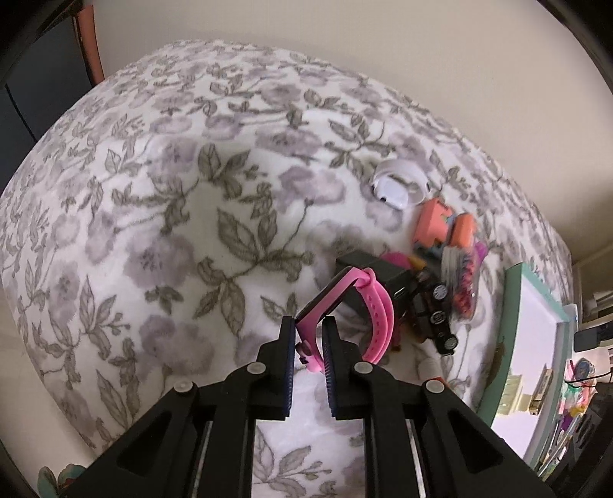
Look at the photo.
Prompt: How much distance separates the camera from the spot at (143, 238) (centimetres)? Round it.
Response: Approximately 18 cm

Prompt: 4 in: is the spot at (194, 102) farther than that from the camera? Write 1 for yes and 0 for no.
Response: 1

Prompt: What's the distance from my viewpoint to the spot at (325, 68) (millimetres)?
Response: Approximately 331 mm

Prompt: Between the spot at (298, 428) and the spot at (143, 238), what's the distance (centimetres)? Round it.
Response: Approximately 21 cm

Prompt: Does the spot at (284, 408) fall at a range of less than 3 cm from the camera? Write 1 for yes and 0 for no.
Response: 0

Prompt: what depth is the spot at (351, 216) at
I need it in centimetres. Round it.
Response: Approximately 22 cm

